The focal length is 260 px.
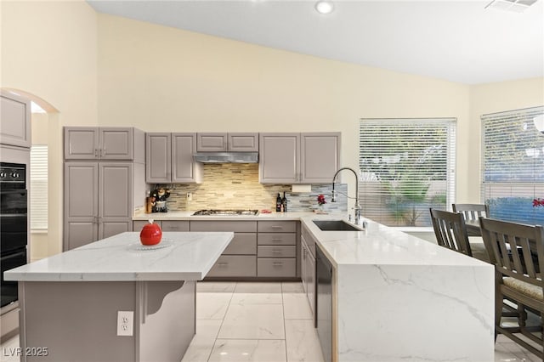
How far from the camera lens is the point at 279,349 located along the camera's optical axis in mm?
2166

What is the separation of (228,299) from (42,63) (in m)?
3.61

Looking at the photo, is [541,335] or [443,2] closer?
[541,335]

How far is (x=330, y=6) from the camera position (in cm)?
287

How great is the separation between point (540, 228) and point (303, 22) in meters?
3.06

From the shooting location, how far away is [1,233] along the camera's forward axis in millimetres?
2178

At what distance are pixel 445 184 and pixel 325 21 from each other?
9.77 feet

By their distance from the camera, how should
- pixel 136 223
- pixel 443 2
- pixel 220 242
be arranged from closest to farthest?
pixel 220 242, pixel 443 2, pixel 136 223

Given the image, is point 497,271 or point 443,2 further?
point 443,2

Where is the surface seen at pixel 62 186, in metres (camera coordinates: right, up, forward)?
(-2.78, -0.07, 3.51)

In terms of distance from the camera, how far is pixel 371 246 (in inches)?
69.3

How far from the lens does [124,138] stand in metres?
3.54

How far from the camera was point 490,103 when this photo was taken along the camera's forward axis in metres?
3.84

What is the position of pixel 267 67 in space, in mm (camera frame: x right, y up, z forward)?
(-72, 1747, 4074)

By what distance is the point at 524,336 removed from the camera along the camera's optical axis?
2.09 meters

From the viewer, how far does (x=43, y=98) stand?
126 inches

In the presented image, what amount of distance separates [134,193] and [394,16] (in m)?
3.81

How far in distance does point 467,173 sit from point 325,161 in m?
2.23

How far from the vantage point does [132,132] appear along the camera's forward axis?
354 centimetres

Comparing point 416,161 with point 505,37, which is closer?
point 505,37

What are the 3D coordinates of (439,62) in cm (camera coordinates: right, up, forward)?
(225, 160, 357)

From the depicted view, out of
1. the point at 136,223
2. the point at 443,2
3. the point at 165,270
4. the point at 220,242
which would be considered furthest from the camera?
the point at 136,223

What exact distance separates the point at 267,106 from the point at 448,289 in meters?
3.36
